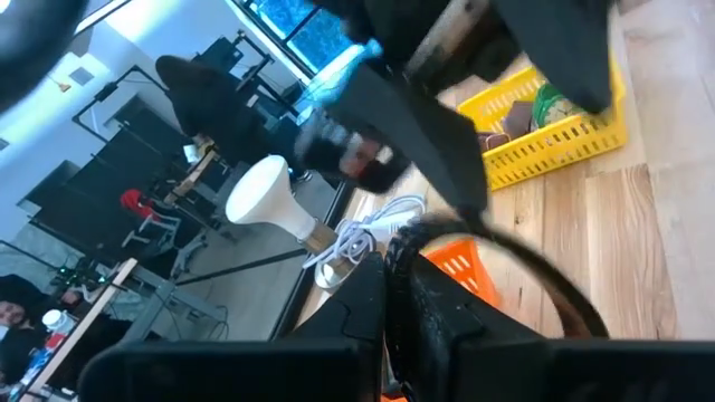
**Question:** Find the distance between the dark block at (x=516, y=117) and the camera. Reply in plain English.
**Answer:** Depth: 1.2 feet.

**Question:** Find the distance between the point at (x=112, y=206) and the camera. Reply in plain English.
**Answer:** Depth: 11.9 feet.

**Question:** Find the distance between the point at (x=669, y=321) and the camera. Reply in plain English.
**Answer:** Depth: 0.7 feet.

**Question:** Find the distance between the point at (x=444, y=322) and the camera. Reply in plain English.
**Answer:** Depth: 0.2 feet.

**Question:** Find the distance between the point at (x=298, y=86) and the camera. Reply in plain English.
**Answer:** Depth: 15.9 feet.

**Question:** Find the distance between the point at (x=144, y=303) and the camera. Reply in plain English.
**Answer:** Depth: 8.7 feet.

